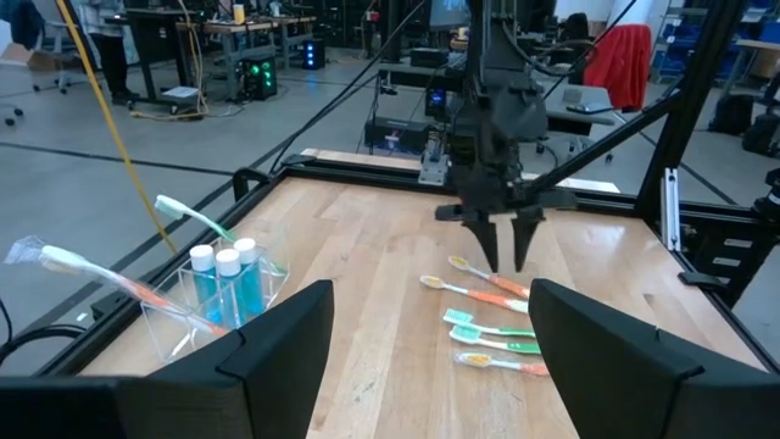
<question>how far forward along the approach axis is the station @ (228, 283) relative to the finger tips</question>
<answer>~267 millimeters</answer>
<question>How much left-right adjustment before the fingers are lined up with the station @ (228, 283)?</question>
<answer>183 millimeters left</answer>
